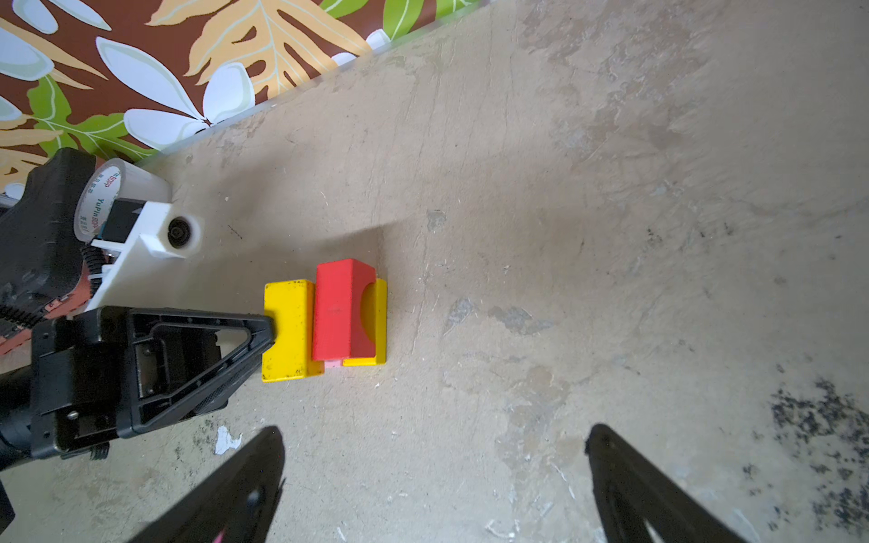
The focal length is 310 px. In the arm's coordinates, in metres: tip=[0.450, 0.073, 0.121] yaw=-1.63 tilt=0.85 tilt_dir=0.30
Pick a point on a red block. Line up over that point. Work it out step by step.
Red block: at (342, 340)
Spot straight below the gripper: (495, 409)
Offset right in the image ~ -0.083 m
Offset up in the image ~ 0.039 m
Image right, in the arm's axes = (cos(yaw), sin(yaw)) = (cos(-1.63), sin(-1.63)) = (-0.059, -0.998)
Image up, in the arm's axes = (-sin(yaw), cos(yaw)) = (0.998, -0.059)
Move = offset right * image right + offset up * image up = -0.083 * (-0.059, -0.998) + 0.039 * (0.998, -0.059) = (0.044, 0.081) m
New position = tip + move = (0.450, 0.073) + (0.044, 0.081) = (0.494, 0.154) m
Distance to move = sqrt(0.044**2 + 0.081**2) = 0.092 m
Lined up to begin with (within 0.02 m)? 0.092 >= 0.02, so no
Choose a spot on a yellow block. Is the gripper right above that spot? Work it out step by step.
Yellow block: at (288, 363)
Spot straight below the gripper: (495, 409)
Offset right in the image ~ -0.118 m
Offset up in the image ~ 0.027 m
Image right, in the arm's axes = (cos(yaw), sin(yaw)) = (cos(-1.63), sin(-1.63)) = (-0.059, -0.998)
Image up, in the arm's axes = (-sin(yaw), cos(yaw)) = (0.998, -0.059)
Move = offset right * image right + offset up * image up = -0.118 * (-0.059, -0.998) + 0.027 * (0.998, -0.059) = (0.034, 0.116) m
New position = tip + move = (0.450, 0.073) + (0.034, 0.116) = (0.484, 0.189) m
Distance to move = sqrt(0.034**2 + 0.116**2) = 0.121 m
Lined up (within 0.02 m)? 0.121 >= 0.02, so no
